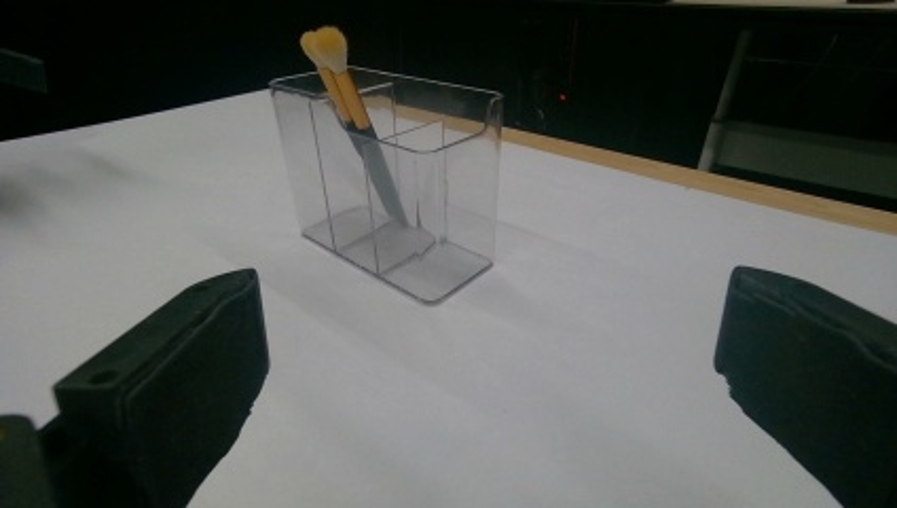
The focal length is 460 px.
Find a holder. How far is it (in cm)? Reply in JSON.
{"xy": [396, 185], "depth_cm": 22.2}
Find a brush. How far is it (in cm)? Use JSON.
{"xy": [358, 125], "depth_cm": 22.1}
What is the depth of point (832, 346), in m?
0.065
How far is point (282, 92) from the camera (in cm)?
25.7
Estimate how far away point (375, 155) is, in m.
0.222
